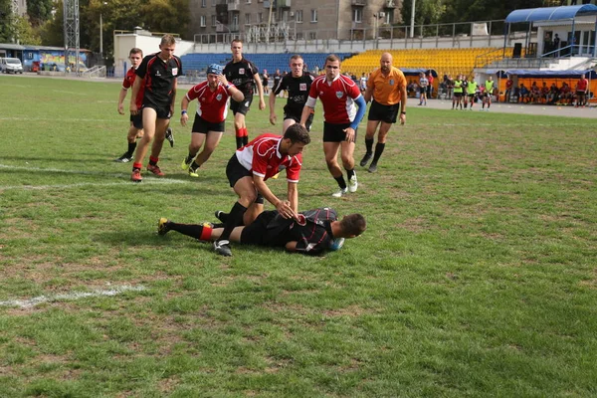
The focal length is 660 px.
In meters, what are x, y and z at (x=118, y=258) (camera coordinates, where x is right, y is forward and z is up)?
(-1.68, 6.21, -0.55)

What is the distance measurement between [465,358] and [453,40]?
52539mm

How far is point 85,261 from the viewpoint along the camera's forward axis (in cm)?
608

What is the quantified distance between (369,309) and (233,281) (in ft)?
4.11

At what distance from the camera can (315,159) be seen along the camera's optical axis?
45.2 ft

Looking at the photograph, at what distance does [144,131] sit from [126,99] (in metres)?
25.6

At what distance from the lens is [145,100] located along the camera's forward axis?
10391 mm

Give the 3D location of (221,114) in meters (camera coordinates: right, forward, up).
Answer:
(-1.24, 10.72, 1.36)

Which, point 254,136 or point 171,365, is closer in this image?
point 171,365

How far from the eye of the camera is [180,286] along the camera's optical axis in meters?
5.51

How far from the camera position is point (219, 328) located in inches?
183

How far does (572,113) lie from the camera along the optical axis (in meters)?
31.5

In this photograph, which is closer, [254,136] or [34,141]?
[34,141]

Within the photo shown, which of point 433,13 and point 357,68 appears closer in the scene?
point 357,68

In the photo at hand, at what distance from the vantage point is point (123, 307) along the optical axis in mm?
4992

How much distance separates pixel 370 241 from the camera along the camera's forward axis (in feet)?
23.5

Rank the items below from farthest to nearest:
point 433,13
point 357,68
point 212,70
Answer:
point 433,13 > point 357,68 > point 212,70

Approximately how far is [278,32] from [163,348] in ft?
234

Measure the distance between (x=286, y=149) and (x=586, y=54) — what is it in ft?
142

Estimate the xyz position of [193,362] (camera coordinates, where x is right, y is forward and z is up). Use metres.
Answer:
(-0.65, 4.09, -1.01)

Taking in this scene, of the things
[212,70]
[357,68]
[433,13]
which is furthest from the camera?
[433,13]

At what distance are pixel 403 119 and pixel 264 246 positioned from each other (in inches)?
242

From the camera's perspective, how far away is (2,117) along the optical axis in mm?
19359
